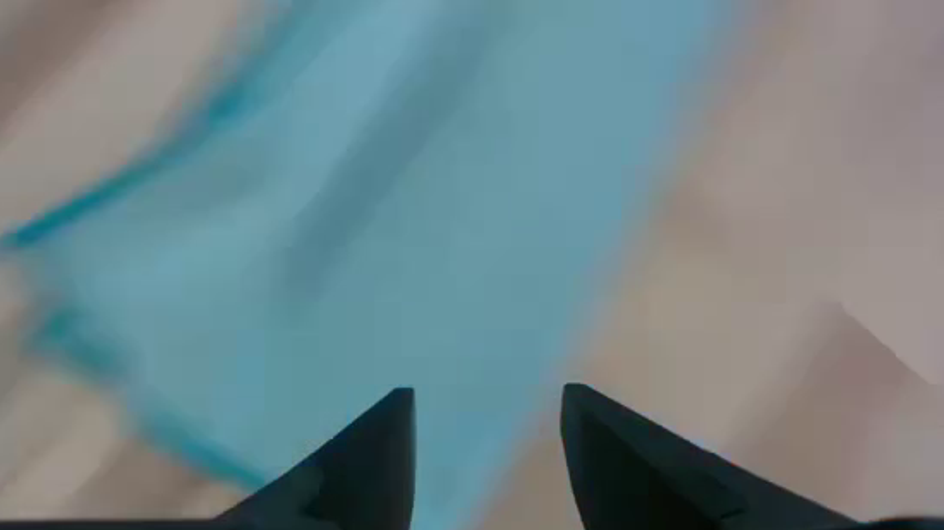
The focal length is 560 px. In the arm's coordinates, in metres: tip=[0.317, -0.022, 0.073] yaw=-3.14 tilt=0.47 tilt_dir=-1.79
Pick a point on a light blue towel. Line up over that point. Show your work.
Light blue towel: pixel (354, 246)
Where the gripper would land: (438, 395)
Error right in the picture ≈ -0.029 m
Error up in the picture ≈ 0.051 m
Picture right, in the arm's axes = (cos(yaw), sin(yaw)) = (cos(-3.14), sin(-3.14)) = (-1.000, -0.002)
Picture up, in the arm's axes = (-sin(yaw), cos(yaw)) = (0.002, -1.000)
Move = error right · picture right + error up · picture up = -0.029 · (-1.000, -0.002) + 0.051 · (0.002, -1.000) = (0.029, -0.051) m
Target = tip + move = (0.317, -0.022) + (0.029, -0.051) = (0.346, -0.073) m
Distance to move = √(0.029² + (-0.051)²) = 0.059 m
Lined up before moving (within 0.02 m)? 0.059 ≥ 0.02, so no
